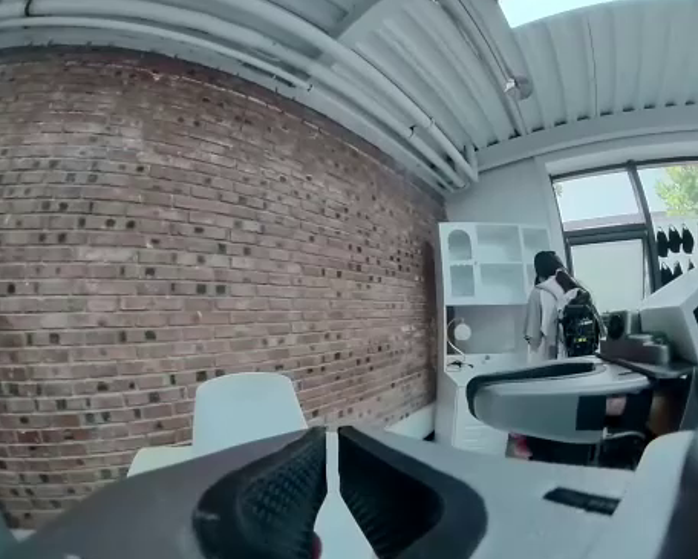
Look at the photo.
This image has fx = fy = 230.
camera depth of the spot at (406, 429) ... 1.61 m
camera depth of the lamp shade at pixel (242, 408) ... 0.28 m
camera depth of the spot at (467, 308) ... 2.18 m
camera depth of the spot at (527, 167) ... 2.04 m
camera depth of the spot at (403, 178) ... 2.07 m
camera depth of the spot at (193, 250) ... 0.82 m
